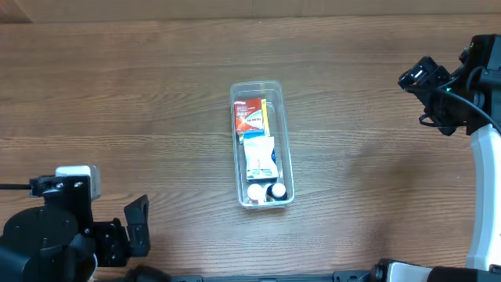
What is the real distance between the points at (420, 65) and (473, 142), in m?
0.209
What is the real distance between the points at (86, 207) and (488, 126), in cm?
54.9
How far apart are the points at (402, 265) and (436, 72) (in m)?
0.346
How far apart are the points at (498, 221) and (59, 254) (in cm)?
45.6
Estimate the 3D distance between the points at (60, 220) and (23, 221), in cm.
2.8
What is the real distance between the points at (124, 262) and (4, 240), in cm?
17.0
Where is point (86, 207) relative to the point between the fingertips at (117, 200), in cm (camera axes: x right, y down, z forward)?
-4.4, 1.0, 0.0
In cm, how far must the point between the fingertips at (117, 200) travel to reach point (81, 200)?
4.7
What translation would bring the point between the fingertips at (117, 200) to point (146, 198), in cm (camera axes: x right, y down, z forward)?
4.7, -0.5, -1.5
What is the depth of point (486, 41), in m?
0.507
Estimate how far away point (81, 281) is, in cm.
36.8
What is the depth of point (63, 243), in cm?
30.2
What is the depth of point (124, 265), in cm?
43.3
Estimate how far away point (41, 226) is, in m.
0.304
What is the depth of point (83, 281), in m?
0.373
